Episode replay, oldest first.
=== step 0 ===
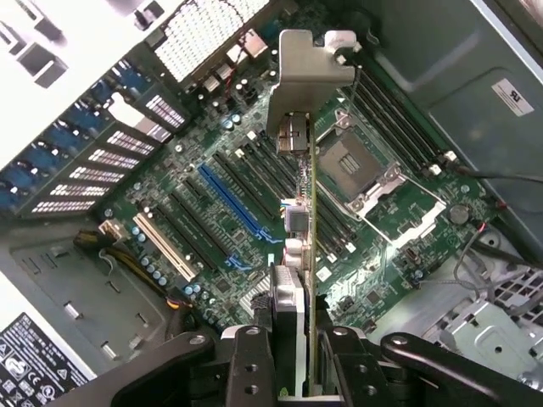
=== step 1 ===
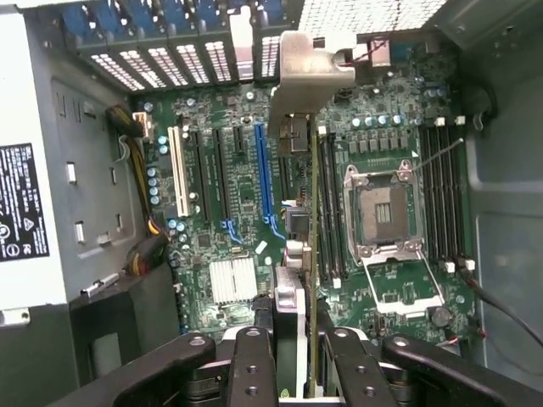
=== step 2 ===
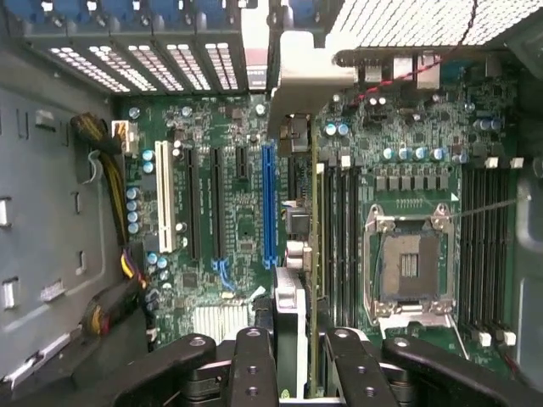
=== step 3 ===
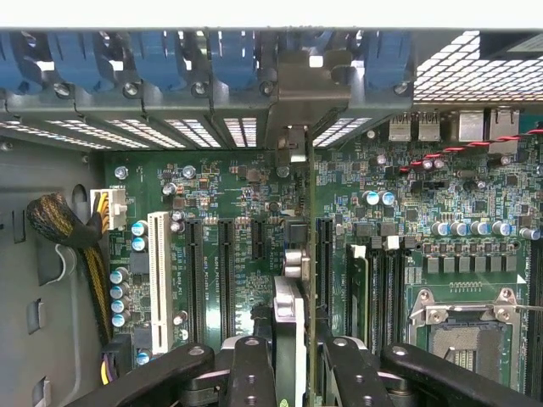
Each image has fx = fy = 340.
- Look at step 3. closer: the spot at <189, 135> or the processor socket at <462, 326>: The spot at <189, 135>.
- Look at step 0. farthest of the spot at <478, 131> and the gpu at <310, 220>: The spot at <478, 131>.
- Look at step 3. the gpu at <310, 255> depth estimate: 141 millimetres.
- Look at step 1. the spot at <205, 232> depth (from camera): 334 millimetres.
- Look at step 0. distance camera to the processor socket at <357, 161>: 343 millimetres.
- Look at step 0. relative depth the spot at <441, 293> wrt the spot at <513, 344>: 89 millimetres.
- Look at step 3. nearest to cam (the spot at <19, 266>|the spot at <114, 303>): The spot at <19, 266>.
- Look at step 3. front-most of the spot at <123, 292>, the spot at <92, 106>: The spot at <92, 106>.
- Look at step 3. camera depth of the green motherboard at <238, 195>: 211 millimetres.
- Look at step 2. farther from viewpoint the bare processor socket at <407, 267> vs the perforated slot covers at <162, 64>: The bare processor socket.
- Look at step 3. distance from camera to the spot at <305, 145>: 139 millimetres.
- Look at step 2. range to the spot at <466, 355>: 284 millimetres.
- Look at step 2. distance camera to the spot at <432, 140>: 271 millimetres.
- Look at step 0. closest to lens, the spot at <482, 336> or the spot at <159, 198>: The spot at <482, 336>.
